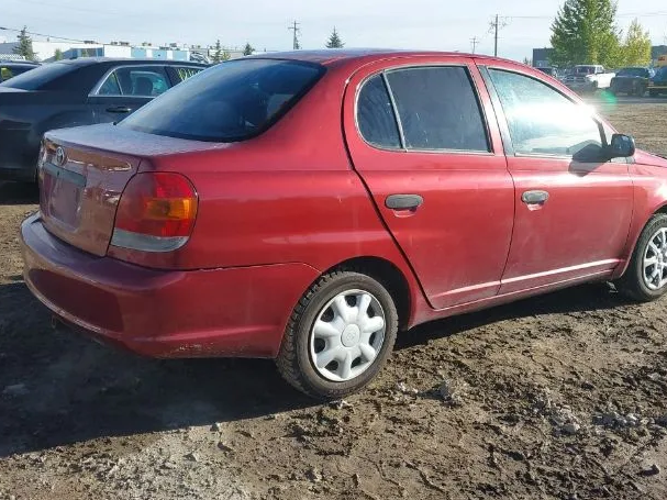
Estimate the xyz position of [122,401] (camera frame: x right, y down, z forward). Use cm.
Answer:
(-98, 71, 373)

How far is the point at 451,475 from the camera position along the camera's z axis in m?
3.07

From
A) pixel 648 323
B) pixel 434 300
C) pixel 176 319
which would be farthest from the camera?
pixel 648 323

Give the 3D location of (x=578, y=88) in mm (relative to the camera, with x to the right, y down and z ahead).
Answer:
(16025, -10565, 49742)

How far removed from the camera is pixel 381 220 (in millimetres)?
3621

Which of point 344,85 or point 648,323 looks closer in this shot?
point 344,85

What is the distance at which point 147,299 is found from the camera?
3.15 m

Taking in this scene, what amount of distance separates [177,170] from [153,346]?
0.72 m

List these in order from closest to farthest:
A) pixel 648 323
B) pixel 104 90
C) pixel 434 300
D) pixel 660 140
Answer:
pixel 434 300
pixel 648 323
pixel 104 90
pixel 660 140

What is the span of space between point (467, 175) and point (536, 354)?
1118 millimetres

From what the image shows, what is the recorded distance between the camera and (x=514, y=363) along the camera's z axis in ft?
13.7

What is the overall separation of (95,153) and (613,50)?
67.8m

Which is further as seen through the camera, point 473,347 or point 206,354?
point 473,347

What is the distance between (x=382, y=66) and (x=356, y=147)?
536mm

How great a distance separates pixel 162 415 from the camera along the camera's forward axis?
3595 mm

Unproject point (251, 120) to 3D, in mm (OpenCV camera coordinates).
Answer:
(-379, -599, 3602)

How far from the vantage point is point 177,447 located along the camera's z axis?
3.32 metres

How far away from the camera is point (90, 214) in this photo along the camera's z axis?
11.3ft

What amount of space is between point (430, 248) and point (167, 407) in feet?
4.76

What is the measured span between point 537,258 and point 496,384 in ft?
2.80

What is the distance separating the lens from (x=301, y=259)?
338cm

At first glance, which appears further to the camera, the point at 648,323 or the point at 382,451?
the point at 648,323

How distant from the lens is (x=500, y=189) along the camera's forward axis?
4.07 meters
